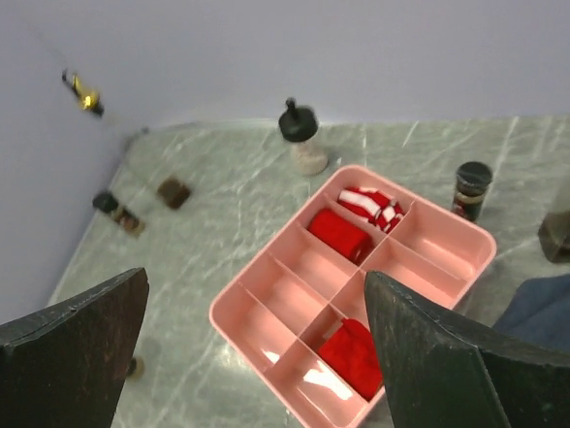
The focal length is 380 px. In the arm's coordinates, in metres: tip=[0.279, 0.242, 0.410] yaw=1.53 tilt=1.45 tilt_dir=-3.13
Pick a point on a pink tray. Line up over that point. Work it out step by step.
Pink tray: pixel (289, 300)
Spot straight below the gripper: (367, 401)
Gap right in the picture ≈ -0.105 m
Gap up in the picture ≈ 0.153 m
Picture right, in the arm's axes = (cos(yaw), sin(yaw)) = (cos(1.53), sin(1.53)) = (0.041, 0.999)
Picture up, in the arm's axes = (-sin(yaw), cos(yaw)) = (-0.999, 0.041)
Move = gap right × picture right + gap up × picture up = -0.105 × (0.041, 0.999) + 0.153 × (-0.999, 0.041) = (-0.157, -0.099) m
Goal = tip + move = (0.279, 0.242) + (-0.157, -0.099) = (0.122, 0.143) m
Length of the move = √((-0.157)² + (-0.099)²) = 0.186 m
Lined up already (within 0.02 m)? 0.186 ≥ 0.02, so no
